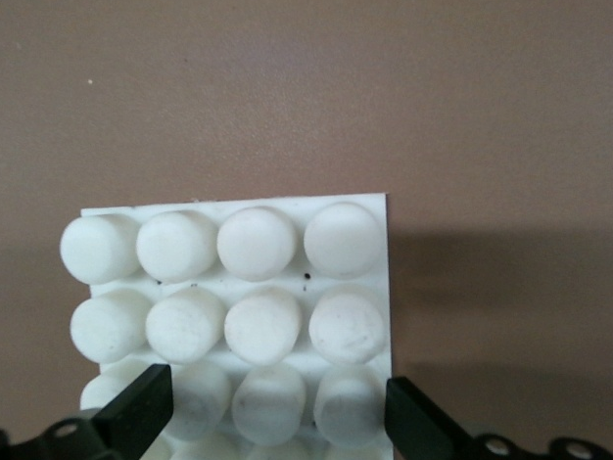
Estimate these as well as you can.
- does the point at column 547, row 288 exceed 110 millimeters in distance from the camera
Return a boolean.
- True
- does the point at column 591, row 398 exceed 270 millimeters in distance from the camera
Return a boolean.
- False
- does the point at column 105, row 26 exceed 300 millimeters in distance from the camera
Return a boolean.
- False
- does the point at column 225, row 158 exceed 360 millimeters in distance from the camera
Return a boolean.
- False
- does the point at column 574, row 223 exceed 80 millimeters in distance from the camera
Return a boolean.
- True
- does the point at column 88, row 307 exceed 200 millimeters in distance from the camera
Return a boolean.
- False
